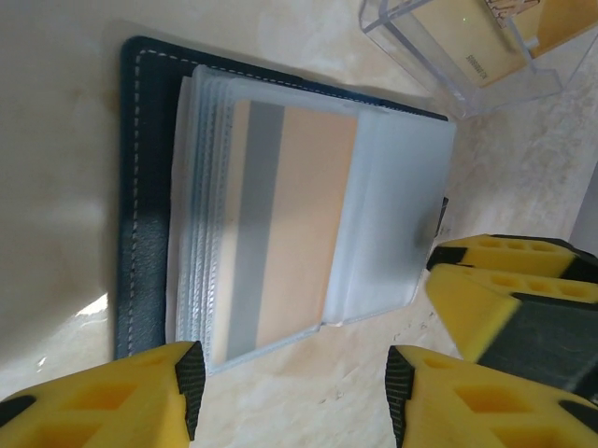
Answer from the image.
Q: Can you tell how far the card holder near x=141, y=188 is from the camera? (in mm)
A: 97 millimetres
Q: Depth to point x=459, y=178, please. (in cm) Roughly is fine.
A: 23 centimetres
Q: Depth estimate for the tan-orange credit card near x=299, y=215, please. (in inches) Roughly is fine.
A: 5 inches
